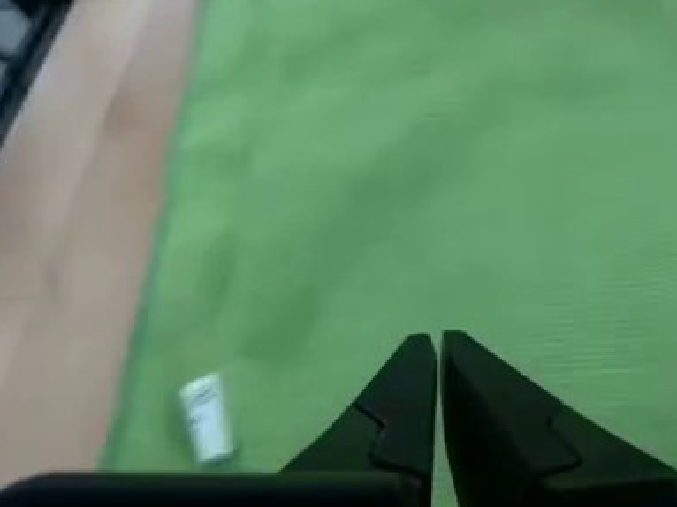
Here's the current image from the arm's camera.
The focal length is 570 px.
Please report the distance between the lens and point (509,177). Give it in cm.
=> 18.0 cm
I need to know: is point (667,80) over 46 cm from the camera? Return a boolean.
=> False
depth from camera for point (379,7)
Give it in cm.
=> 23.9 cm
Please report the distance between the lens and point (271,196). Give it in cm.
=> 19.8 cm
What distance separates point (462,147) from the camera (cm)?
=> 19.1 cm
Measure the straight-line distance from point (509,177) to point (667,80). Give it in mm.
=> 67 mm
